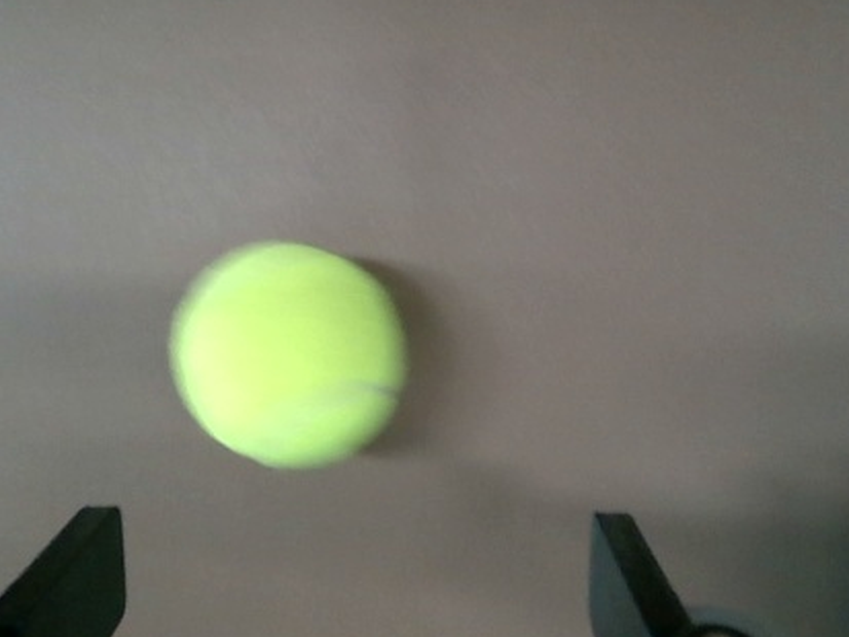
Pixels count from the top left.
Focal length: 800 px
[request] Relative to my gripper, is the tennis ball on the left or the right? Tell me briefly.
[reply] Going by the photo, left.
[request] Self-check: in my camera frame, up or down to aim at the tennis ball? Answer in a sentence.
[reply] Shift up, then it points at the tennis ball.
[request] What is the depth gap between the gripper fingertips and the tennis ball, along the approach direction only? Tell me briefly.
[reply] Approx. 72 millimeters.
